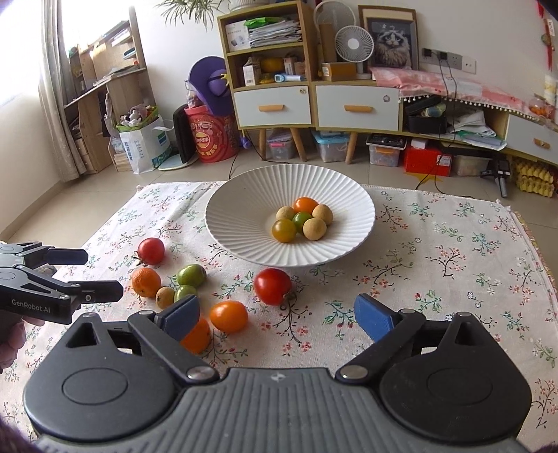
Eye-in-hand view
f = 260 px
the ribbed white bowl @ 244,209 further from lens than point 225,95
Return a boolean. False
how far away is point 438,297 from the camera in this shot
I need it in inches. 8.8 in
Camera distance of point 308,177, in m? 0.378 m
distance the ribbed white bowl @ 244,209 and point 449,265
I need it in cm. 27.0 cm
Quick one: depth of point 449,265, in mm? 253 mm
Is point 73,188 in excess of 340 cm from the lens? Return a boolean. False
